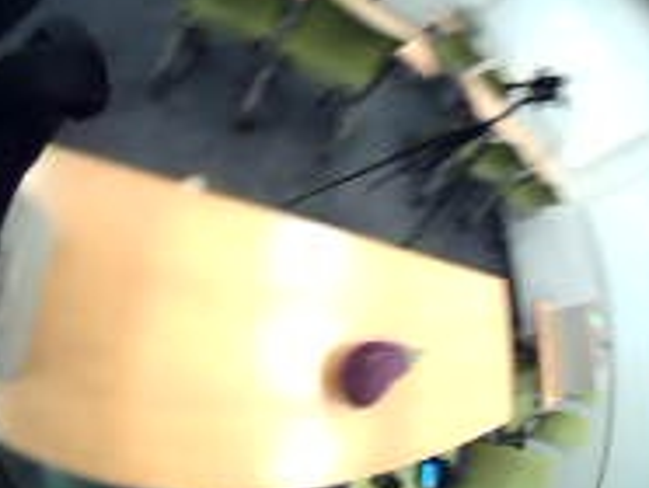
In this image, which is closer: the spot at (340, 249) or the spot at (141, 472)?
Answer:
spot at (141, 472)
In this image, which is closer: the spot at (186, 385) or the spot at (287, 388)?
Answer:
spot at (186, 385)
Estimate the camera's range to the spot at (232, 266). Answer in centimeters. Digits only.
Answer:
36.5
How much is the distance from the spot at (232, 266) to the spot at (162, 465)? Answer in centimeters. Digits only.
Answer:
29.3
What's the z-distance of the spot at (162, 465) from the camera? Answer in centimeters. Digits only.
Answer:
22.7
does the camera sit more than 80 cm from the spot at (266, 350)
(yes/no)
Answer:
No
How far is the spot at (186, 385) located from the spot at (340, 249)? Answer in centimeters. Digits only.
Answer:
32.6
